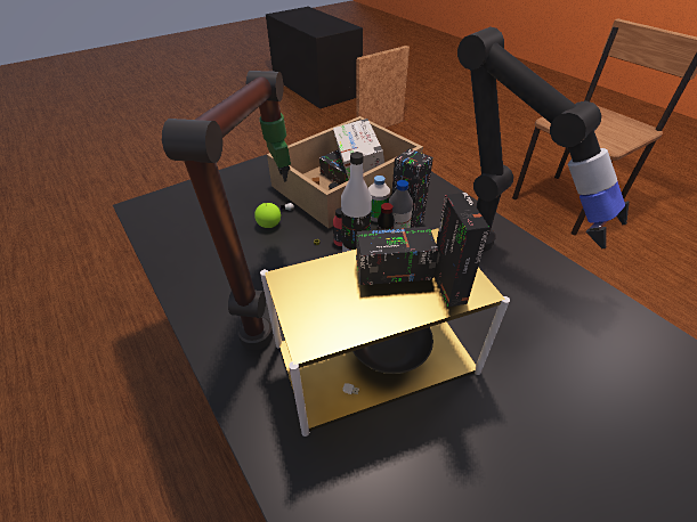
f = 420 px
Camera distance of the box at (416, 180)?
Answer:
About 110 centimeters
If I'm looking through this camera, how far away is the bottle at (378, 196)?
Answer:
About 121 centimeters
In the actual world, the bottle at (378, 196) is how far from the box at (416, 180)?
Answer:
About 14 centimeters
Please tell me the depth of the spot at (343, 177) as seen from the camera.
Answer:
About 136 centimeters
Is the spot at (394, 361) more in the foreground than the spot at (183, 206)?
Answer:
Yes
